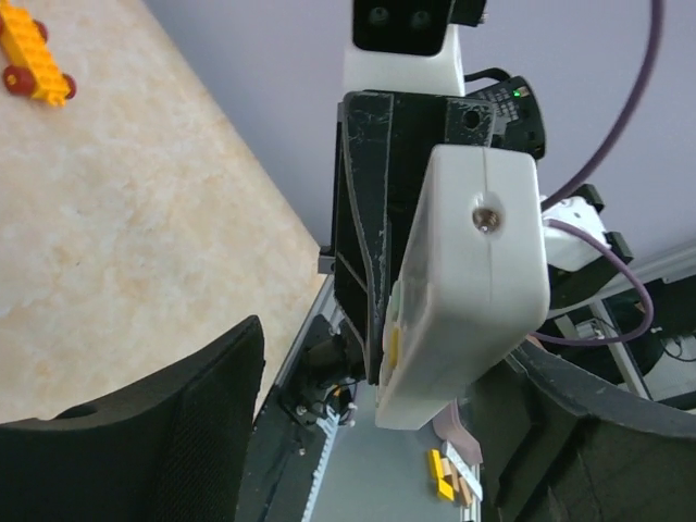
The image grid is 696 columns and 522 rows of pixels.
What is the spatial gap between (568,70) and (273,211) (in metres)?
0.525

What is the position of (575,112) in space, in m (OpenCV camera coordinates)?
(0.369, -0.240, 0.739)

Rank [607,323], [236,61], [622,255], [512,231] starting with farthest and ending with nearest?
[607,323] → [236,61] → [622,255] → [512,231]

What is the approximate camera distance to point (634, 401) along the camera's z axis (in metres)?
0.079

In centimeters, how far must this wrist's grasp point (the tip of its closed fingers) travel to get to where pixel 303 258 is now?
68.5

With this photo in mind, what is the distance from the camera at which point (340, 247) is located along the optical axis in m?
0.230

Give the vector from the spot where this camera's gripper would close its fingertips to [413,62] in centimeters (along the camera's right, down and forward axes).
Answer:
(2.4, -11.3, 7.0)

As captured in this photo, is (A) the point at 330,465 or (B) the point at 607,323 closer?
(A) the point at 330,465

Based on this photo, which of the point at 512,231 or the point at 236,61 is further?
the point at 236,61

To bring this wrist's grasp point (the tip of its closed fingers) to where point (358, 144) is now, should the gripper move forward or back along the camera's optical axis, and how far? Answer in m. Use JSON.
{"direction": "forward", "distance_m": 0.054}

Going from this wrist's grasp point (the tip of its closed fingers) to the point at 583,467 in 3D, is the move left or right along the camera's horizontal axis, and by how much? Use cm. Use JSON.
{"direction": "right", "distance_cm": 3.0}

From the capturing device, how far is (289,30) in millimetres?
776

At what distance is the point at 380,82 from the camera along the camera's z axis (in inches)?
8.64

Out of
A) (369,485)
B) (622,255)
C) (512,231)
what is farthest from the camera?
(369,485)

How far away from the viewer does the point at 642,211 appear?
792 mm

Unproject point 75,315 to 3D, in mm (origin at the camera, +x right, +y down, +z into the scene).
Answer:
(-252, 51, 445)

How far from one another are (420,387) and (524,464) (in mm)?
35

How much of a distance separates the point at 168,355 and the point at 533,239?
497 millimetres

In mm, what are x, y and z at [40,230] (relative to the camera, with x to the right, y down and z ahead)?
(-288, -29, 452)

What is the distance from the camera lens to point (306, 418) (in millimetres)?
638

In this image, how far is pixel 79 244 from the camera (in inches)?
18.90

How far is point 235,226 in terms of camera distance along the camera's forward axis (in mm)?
703

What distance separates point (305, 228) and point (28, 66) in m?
0.477

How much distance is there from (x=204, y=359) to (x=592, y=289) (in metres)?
0.487

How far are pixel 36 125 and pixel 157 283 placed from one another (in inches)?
7.91

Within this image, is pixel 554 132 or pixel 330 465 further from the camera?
pixel 554 132

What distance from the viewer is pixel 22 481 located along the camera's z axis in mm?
47
